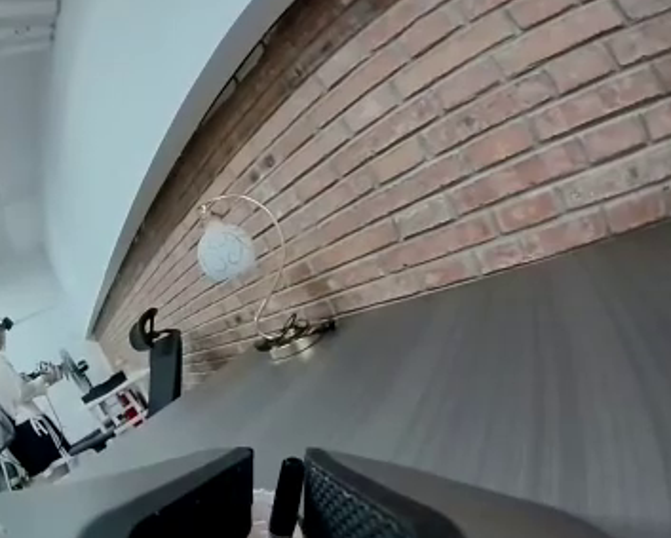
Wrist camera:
Distance of the spot at 383,179 from camera < 30 cm?
No
Can you tell how far the spot at 105,265 is from the camera? (Unit: centimeters) Answer in a sentence.
The distance from the camera to the spot at 105,265 comes out to 132.2 cm.
what is distance of the spot at 162,333 to the camera
(Unit: centimeters) Answer in a sentence.
The distance from the camera to the spot at 162,333 comes out to 106.6 cm.
What's the range from the camera to the spot at 86,240? (Unit: centimeters) Answer in a sentence.
The depth at the spot at 86,240 is 142.1 cm.
Judging by depth only, is the spot at 63,270 nearer to the viewer than the spot at 270,206?
No
depth of the spot at 246,196
(Unit: centimeters) Answer in a sentence.
From the look of it, the spot at 246,196 is 77.8 cm from the camera.
